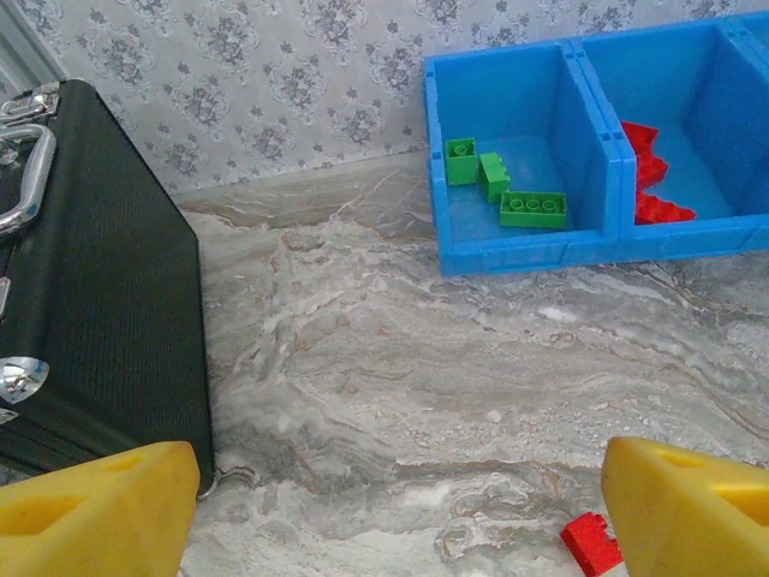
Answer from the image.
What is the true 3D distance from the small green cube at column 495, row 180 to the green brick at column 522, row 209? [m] approximately 0.042 m
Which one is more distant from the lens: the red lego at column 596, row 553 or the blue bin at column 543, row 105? the blue bin
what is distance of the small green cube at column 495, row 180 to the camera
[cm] approximately 49.3 cm
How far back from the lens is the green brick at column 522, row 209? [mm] approximately 482 mm
